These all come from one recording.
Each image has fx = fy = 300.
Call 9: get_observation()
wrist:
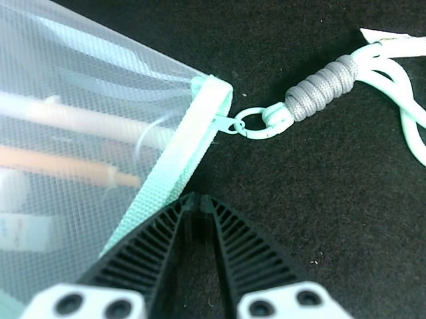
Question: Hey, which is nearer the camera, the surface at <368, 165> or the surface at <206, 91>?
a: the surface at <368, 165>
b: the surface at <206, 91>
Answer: b: the surface at <206, 91>

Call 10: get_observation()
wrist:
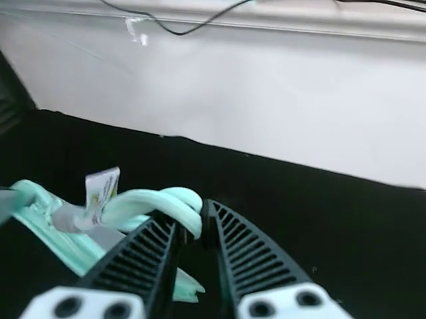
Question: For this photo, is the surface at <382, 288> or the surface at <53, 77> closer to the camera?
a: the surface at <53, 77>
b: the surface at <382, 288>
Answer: b: the surface at <382, 288>

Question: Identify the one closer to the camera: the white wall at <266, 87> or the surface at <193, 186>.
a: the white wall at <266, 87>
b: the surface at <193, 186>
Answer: a: the white wall at <266, 87>

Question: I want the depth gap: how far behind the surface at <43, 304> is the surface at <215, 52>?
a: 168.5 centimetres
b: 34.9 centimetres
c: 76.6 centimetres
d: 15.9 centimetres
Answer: b: 34.9 centimetres

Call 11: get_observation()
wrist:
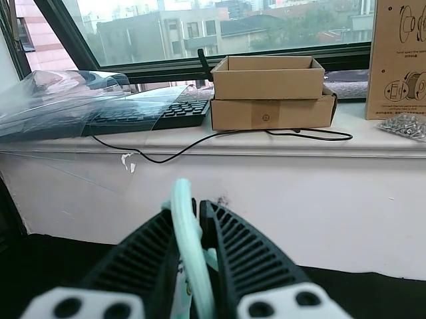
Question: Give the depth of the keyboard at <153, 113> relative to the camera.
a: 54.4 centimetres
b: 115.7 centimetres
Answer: a: 54.4 centimetres

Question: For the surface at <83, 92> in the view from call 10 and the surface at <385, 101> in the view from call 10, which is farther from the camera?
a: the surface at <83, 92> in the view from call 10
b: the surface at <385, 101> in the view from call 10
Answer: a: the surface at <83, 92> in the view from call 10

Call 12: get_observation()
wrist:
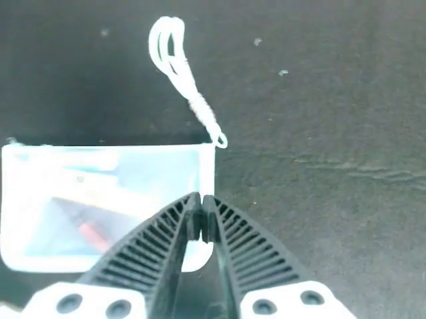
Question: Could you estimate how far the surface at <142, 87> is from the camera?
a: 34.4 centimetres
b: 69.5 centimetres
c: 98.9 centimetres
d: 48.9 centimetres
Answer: a: 34.4 centimetres

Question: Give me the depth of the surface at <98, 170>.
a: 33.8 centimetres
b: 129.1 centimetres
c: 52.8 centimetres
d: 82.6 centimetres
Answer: a: 33.8 centimetres

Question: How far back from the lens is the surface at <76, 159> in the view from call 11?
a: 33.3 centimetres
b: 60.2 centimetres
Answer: b: 60.2 centimetres

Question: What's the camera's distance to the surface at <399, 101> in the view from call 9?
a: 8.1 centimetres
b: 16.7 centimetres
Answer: b: 16.7 centimetres

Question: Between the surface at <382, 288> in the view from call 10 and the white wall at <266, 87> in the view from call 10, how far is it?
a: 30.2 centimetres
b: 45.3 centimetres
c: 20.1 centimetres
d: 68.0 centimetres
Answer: a: 30.2 centimetres

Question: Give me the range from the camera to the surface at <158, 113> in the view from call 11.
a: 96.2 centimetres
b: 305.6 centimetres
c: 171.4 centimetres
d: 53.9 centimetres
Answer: d: 53.9 centimetres

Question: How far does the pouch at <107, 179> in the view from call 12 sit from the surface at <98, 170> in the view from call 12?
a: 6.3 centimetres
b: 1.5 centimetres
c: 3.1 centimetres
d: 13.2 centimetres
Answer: b: 1.5 centimetres

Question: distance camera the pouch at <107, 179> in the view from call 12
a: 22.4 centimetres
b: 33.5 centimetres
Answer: b: 33.5 centimetres

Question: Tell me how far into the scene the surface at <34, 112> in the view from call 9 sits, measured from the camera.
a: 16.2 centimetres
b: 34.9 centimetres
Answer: a: 16.2 centimetres

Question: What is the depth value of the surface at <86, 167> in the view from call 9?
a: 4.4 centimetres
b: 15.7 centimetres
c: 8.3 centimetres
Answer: b: 15.7 centimetres

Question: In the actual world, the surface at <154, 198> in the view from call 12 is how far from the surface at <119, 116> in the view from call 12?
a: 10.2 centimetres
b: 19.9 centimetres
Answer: a: 10.2 centimetres

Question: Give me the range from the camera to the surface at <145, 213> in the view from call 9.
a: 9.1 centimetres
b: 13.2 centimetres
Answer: b: 13.2 centimetres

